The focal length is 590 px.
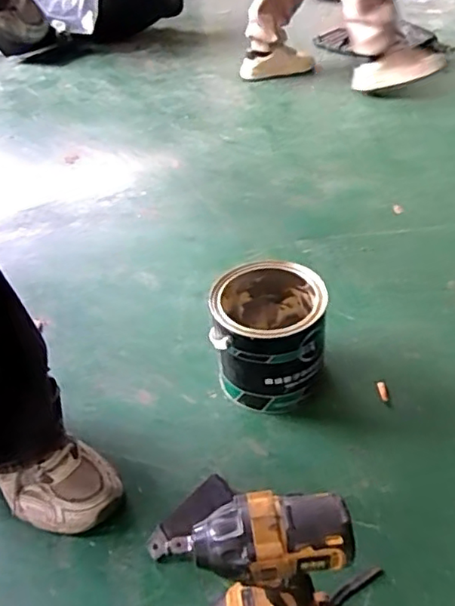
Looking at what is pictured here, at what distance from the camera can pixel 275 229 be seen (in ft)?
3.903

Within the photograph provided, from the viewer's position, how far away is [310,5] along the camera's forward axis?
6.955 ft

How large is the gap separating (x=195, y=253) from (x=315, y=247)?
23.2cm

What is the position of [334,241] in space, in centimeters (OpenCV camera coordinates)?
(21.1, -12.0, 114.8)

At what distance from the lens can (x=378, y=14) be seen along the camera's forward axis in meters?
1.524

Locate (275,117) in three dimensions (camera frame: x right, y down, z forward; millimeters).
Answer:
(132, -509, 1597)

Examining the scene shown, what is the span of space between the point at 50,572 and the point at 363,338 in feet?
1.838

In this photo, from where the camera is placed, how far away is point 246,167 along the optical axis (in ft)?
4.595

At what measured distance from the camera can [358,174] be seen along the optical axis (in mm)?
1339

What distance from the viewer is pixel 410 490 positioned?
0.751 m

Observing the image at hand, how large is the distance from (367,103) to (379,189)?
471mm

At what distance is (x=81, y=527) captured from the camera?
0.716m

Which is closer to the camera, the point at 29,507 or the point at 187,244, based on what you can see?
the point at 29,507

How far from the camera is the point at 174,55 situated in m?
1.976

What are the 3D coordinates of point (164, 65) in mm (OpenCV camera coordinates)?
(-207, -784, 1919)

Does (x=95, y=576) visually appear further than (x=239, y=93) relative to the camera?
No

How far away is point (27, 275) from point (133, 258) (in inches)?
7.93

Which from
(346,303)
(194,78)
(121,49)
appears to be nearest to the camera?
(346,303)

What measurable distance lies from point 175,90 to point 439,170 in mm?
857

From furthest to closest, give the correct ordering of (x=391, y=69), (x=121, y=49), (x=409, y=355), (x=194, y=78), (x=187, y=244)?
(x=121, y=49) → (x=194, y=78) → (x=391, y=69) → (x=187, y=244) → (x=409, y=355)

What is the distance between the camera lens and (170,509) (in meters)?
0.742

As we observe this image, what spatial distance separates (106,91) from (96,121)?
24.6 cm

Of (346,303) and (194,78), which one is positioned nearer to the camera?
(346,303)
